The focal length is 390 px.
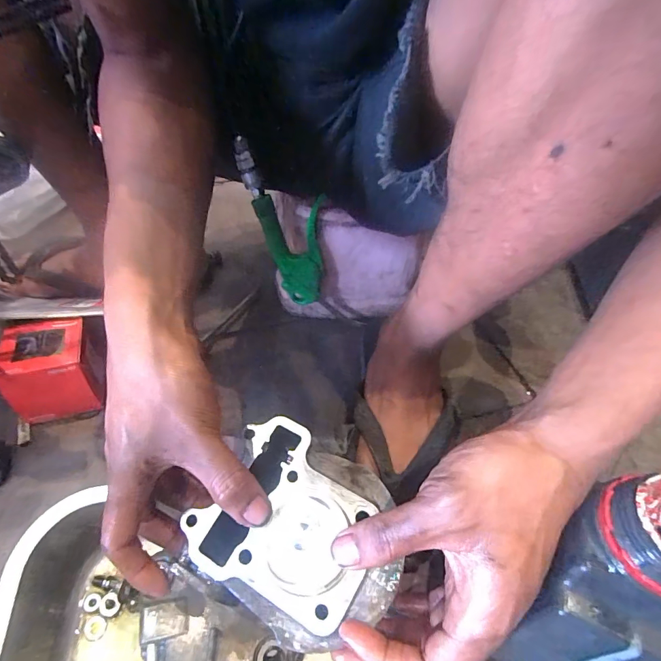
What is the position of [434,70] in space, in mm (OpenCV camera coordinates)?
(61, -157, 261)

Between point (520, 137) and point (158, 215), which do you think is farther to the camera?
point (158, 215)

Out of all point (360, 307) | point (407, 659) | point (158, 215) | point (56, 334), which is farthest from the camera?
point (360, 307)

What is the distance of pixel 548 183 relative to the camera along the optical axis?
0.609ft

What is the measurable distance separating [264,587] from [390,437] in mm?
180

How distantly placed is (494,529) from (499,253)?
0.142 metres

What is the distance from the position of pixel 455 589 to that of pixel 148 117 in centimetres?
33.6

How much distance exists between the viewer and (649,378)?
20.0 cm

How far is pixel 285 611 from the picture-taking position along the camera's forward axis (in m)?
0.196

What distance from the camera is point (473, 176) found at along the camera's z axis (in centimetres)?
20.7

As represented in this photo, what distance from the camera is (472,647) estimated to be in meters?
0.161

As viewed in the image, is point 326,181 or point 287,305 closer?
point 326,181

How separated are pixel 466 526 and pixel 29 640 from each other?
297 mm

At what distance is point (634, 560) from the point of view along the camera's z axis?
0.171 metres

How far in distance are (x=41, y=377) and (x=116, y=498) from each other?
22.5cm

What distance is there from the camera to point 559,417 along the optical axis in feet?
0.644

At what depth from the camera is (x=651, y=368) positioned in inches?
7.97

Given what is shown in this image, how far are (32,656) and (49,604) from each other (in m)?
0.030

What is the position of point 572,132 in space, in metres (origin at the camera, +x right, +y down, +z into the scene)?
(0.091, -0.074, 0.166)

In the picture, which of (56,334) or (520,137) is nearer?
(520,137)

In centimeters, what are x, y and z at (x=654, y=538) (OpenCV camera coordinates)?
(13.1, 8.6, 16.7)

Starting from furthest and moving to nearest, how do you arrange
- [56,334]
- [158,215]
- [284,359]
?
1. [284,359]
2. [56,334]
3. [158,215]

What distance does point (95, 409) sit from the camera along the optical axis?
1.276ft
